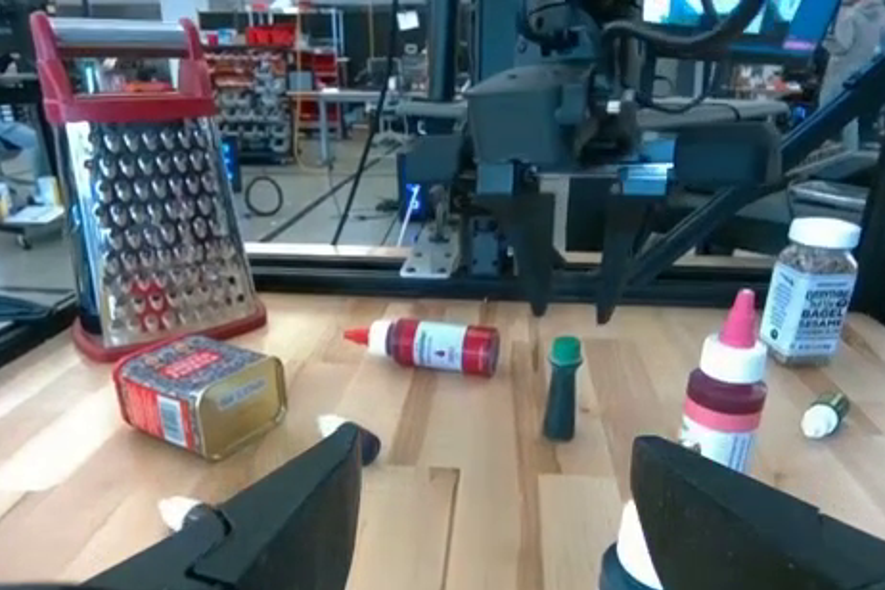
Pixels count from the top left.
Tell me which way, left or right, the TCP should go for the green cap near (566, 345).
Right
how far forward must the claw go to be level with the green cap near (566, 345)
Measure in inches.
9.8 in
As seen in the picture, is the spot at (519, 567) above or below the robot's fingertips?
Below
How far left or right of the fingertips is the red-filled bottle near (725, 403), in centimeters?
Right by 11.8 cm
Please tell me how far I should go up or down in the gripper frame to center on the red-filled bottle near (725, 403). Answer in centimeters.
Down by 6.3 cm
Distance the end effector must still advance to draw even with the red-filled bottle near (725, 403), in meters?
0.160 m
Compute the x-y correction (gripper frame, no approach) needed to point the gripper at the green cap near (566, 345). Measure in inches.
Right by 2.4 in, down by 2.6 in
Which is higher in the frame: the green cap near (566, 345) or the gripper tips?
The green cap near (566, 345)
